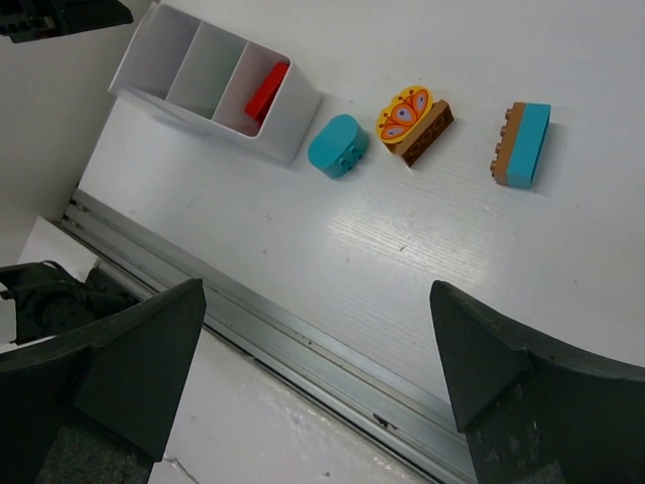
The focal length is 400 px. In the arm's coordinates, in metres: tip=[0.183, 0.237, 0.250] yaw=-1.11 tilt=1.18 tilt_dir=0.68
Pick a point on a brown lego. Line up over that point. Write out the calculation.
Brown lego: at (509, 130)
Where the gripper would land: (449, 320)
Offset right in the image: about 0.067 m
Offset up in the image: about 0.153 m
Image right, in the arm's axes = (cos(yaw), sin(yaw)) = (cos(-1.11), sin(-1.11)) = (0.445, -0.896)
Image up, in the arm's axes = (-sin(yaw), cos(yaw)) = (0.896, 0.445)
Move = offset right * image right + offset up * image up = 0.067 * (0.445, -0.896) + 0.153 * (0.896, 0.445) = (0.167, 0.008) m
Goal = tip + move = (0.183, 0.237) + (0.167, 0.008) = (0.350, 0.245) m
Distance to move = sqrt(0.167^2 + 0.008^2) = 0.167 m
Lined up before the move (within 0.02 m)? 0.167 >= 0.02, so no
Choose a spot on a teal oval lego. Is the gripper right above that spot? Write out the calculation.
Teal oval lego: at (339, 145)
Where the gripper would land: (449, 320)
Offset right in the image: about -0.088 m
Offset up in the image: about 0.173 m
Image right, in the arm's axes = (cos(yaw), sin(yaw)) = (cos(-1.11), sin(-1.11)) = (0.445, -0.896)
Image up, in the arm's axes = (-sin(yaw), cos(yaw)) = (0.896, 0.445)
Move = offset right * image right + offset up * image up = -0.088 * (0.445, -0.896) + 0.173 * (0.896, 0.445) = (0.116, 0.156) m
Goal = tip + move = (0.183, 0.237) + (0.116, 0.156) = (0.299, 0.393) m
Distance to move = sqrt(0.116^2 + 0.156^2) = 0.194 m
Lined up (within 0.02 m)? 0.194 >= 0.02, so no
